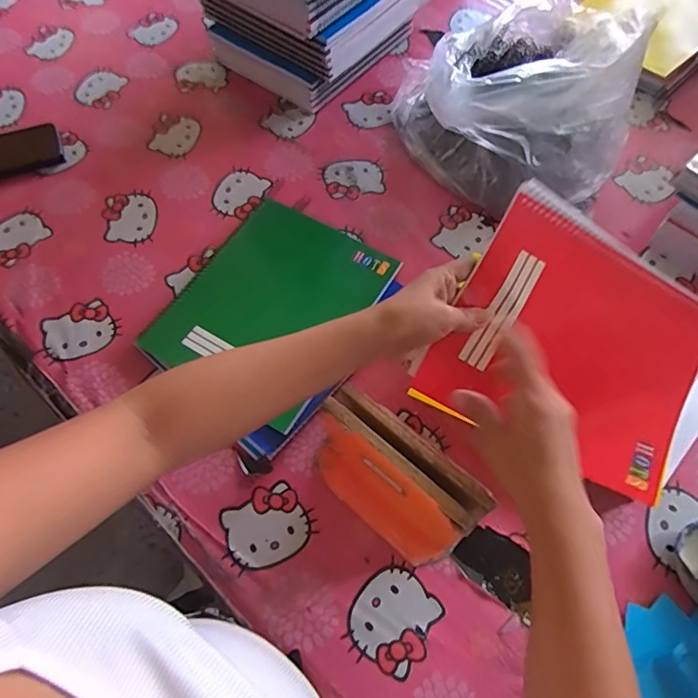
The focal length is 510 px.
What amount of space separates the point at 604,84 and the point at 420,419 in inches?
17.27

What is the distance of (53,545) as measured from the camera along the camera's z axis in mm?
302

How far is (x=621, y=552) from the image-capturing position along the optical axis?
0.485 m

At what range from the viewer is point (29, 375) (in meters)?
0.566

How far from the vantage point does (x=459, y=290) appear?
1.508 feet

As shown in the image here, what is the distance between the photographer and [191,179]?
0.707m

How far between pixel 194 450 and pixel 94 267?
354 mm

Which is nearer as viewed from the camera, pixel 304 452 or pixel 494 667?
pixel 494 667

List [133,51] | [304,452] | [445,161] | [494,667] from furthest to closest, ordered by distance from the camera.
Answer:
[133,51] → [445,161] → [304,452] → [494,667]

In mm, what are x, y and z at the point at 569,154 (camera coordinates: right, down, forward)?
(258, -228, 602)

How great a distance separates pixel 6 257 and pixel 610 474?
727 mm

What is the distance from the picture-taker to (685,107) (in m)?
0.755

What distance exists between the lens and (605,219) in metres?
0.670

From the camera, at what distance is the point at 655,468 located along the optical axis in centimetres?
48.0

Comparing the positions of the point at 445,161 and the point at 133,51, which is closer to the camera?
the point at 445,161

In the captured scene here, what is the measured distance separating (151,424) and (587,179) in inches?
22.72

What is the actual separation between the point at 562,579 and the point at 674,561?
217mm

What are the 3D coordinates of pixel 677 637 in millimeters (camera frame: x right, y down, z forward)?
(277, 244, 435)

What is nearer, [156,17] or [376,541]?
[376,541]

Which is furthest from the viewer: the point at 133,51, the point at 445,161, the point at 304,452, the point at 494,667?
the point at 133,51

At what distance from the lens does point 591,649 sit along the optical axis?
1.020 ft

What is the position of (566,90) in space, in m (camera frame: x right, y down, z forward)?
(0.248, -0.294, 0.586)

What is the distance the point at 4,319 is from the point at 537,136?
2.159ft
